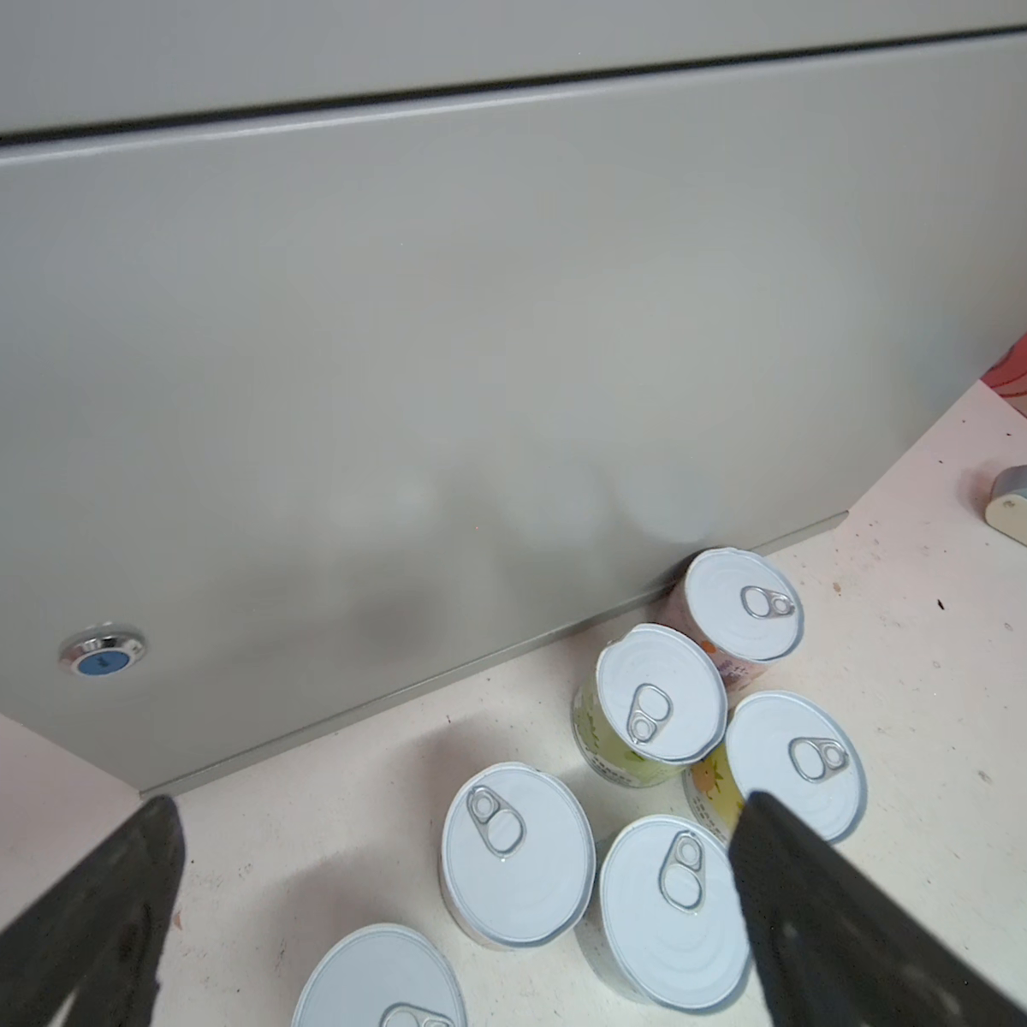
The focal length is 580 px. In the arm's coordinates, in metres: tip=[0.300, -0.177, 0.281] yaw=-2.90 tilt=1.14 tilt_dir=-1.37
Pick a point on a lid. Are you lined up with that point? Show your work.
Lid: at (516, 846)
Spot straight below the gripper: (414, 936)
Offset right in the image: about 0.047 m
Offset up in the image: about 0.033 m
Image right, in the arm's axes = (cos(yaw), sin(yaw)) = (cos(-2.90), sin(-2.90)) = (-0.971, -0.239)
Image up, in the arm's axes = (-sin(yaw), cos(yaw)) = (0.239, -0.971)
Move = offset right * image right + offset up * image up = 0.047 * (-0.971, -0.239) + 0.033 * (0.239, -0.971) = (-0.038, -0.043) m
Goal = tip + move = (0.300, -0.177) + (-0.038, -0.043) = (0.262, -0.220) m
Length of the move = sqrt((-0.038)^2 + (-0.043)^2) = 0.057 m
Lined up (within 0.02 m)? 0.057 >= 0.02, so no
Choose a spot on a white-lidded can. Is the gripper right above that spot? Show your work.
White-lidded can: at (385, 978)
Spot straight below the gripper: (414, 936)
Offset right in the image: about -0.013 m
Offset up in the image: about -0.014 m
Image right, in the arm's axes = (cos(yaw), sin(yaw)) = (cos(-2.90), sin(-2.90)) = (-0.971, -0.239)
Image up, in the arm's axes = (-sin(yaw), cos(yaw)) = (0.239, -0.971)
Move = offset right * image right + offset up * image up = -0.013 * (-0.971, -0.239) + (-0.014) * (0.239, -0.971) = (0.009, 0.017) m
Goal = tip + move = (0.300, -0.177) + (0.009, 0.017) = (0.309, -0.160) m
Length of the move = sqrt(0.009^2 + 0.017^2) = 0.019 m
Lined up (within 0.02 m)? 0.019 < 0.02, so yes
